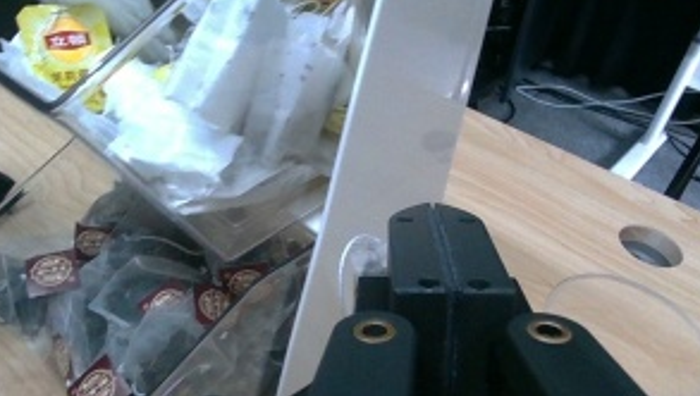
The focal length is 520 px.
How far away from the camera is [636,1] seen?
1.851 meters

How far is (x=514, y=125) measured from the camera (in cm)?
183.4

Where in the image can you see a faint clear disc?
[636,335]

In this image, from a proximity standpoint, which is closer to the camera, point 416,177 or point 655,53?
point 416,177

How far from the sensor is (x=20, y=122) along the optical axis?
0.473 metres

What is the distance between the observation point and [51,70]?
0.187 metres

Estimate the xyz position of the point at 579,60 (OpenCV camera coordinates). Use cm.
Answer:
(94.0, -56.2, 210.3)

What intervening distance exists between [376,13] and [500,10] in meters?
1.673

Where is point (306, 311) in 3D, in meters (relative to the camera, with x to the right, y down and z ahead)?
(-0.017, 0.046, 0.210)

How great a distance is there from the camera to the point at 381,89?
0.178 m

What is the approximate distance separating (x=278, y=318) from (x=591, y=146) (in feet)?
5.833

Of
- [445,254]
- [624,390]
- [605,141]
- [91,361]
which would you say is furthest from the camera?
[605,141]

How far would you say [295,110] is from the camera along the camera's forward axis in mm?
161

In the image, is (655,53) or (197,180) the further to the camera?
(655,53)

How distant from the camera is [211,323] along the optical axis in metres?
0.192

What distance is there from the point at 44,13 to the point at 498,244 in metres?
0.311

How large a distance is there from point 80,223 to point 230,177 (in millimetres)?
127

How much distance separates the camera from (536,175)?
469 millimetres

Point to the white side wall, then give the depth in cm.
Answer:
[412,94], 19.6 cm
